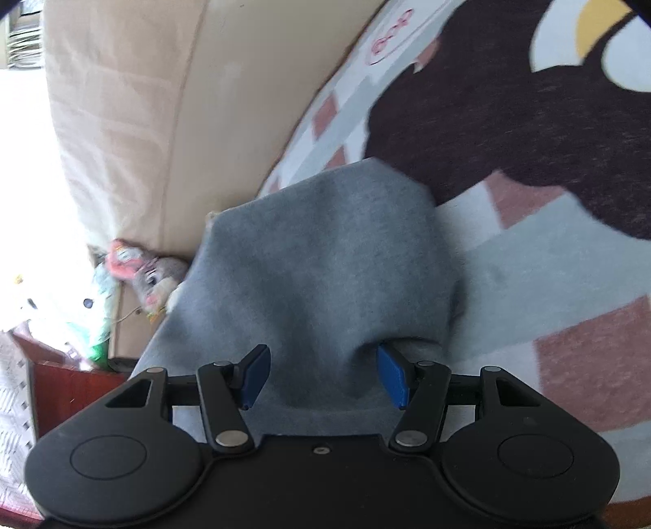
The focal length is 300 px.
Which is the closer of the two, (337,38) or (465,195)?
(465,195)

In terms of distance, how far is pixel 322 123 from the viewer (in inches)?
15.15

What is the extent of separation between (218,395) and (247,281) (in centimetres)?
9.6

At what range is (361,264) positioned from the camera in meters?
0.147

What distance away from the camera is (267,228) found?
0.558 feet

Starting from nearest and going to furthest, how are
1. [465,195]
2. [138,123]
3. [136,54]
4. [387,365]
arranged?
1. [387,365]
2. [465,195]
3. [136,54]
4. [138,123]

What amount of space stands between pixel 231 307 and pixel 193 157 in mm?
484

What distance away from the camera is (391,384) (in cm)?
10.5

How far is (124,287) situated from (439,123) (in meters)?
1.149

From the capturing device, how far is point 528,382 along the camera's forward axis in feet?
0.365

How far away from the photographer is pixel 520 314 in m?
0.123

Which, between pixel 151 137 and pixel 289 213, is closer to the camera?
pixel 289 213

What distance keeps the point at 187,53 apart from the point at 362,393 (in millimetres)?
475

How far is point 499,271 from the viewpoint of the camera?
0.138 meters

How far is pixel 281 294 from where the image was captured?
16.3 centimetres

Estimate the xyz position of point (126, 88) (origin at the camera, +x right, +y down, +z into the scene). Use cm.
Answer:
(-31.5, -31.5, 34.3)

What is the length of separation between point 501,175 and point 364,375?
133mm

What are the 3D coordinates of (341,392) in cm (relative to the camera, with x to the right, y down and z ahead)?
(1.2, 5.8, 14.8)

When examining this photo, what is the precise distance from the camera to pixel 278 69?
36.7 centimetres

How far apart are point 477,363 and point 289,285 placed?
4.40 inches

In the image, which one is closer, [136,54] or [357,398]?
[357,398]

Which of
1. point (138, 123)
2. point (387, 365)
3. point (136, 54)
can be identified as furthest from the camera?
point (138, 123)

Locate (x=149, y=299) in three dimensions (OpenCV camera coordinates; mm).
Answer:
(-549, 63, 866)
